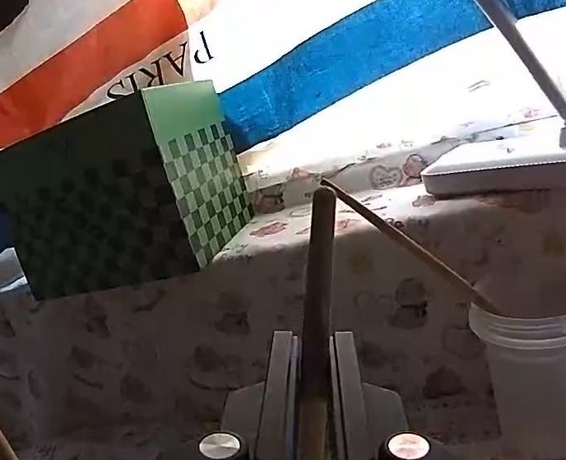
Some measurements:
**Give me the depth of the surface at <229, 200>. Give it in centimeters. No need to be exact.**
Approximately 42 cm.

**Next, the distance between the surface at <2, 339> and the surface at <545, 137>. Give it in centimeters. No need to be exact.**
Approximately 54 cm.

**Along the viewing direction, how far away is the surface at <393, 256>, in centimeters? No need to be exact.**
Approximately 34 cm.

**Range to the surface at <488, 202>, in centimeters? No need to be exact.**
Approximately 31 cm.

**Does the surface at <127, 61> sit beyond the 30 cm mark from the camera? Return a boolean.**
True

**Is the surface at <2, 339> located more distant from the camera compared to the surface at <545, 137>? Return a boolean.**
True

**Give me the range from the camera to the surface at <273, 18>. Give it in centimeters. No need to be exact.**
Approximately 43 cm.

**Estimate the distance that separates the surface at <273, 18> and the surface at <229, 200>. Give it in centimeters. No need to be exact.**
Approximately 17 cm.

